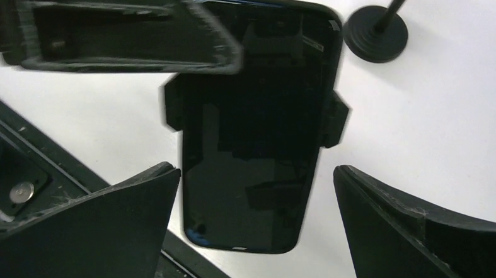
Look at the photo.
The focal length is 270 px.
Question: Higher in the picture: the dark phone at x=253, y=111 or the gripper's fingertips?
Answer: the dark phone at x=253, y=111

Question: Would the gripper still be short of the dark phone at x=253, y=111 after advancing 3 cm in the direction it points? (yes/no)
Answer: no

